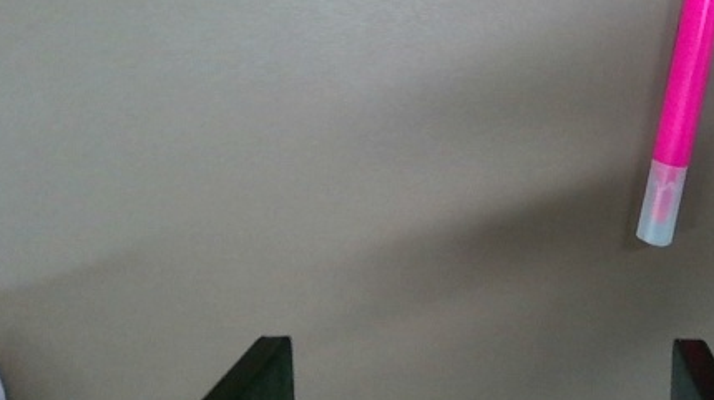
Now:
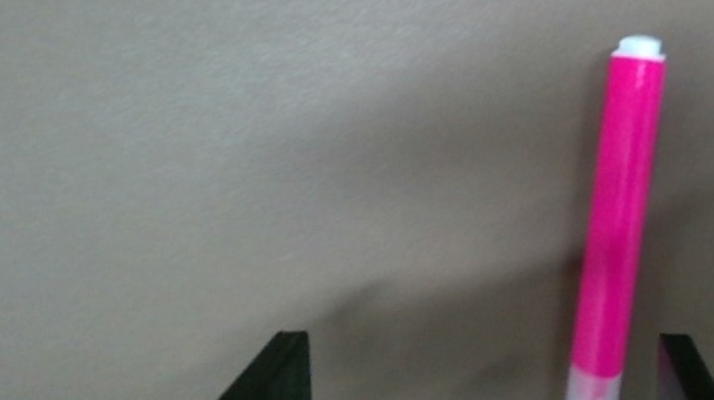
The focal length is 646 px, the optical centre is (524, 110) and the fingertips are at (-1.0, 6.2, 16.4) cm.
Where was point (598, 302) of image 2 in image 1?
[675, 115]
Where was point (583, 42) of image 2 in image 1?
out of view
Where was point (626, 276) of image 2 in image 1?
[694, 106]
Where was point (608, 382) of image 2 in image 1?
[678, 170]
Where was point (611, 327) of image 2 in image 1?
[683, 133]
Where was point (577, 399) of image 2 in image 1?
[655, 181]
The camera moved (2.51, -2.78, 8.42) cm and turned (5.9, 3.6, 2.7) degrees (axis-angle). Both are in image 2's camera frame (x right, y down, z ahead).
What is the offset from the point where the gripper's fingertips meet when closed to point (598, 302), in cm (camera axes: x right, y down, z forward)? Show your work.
Same point in image 1: (675, 115)
Lens distortion: small
With the camera's turn undone = (675, 115) rotated by (-5.9, -3.6, -2.7) degrees = (635, 175)
Disparity in y = 175 - 302 = -127 px
Pixels from centre = 175 - 110 = 65 px
Depth = (focal length * move down - pixels from centre * move ahead) / disparity = (646 * (-2.78) - 65 * 8.42) / (-127) = (-1795.88 - 547.3) / (-127) = -2343.18 / (-127) = 18.5 cm
Right of the camera = (x - centre x) * depth / focal length = (598 - 524) * 18.5 / 646 = 2.1 cm
Down from the camera = (y - centre y) * depth / focal length = (302 - 110) * 18.5 / 646 = 5.5 cm
Offset = (right, down, depth) - fingertips = (2.1, 5.5, 18.5) - (-1.0, 6.2, 16.4) = (3.1, -0.7, 2.1) cm
If I closed now, would that point be between the fingertips? no
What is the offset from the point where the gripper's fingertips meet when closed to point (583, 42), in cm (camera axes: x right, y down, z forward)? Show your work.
Same point in image 1: out of view, so can't triangulate
Depth by eye ≈ 18.6 cm
Right of the camera = (x - centre x) * depth / focal length = (583 - 524) * 18.6 / 646 = 1.7 cm
Down from the camera = (y - centre y) * depth / focal length = (42 - 110) * 18.6 / 646 = -2.0 cm
Offset = (right, down, depth) - fingertips = (1.7, -2.0, 18.6) - (-1.0, 6.2, 16.4) = (2.7, -8.2, 2.2) cm
If I closed now, would that point be between the fingertips? no
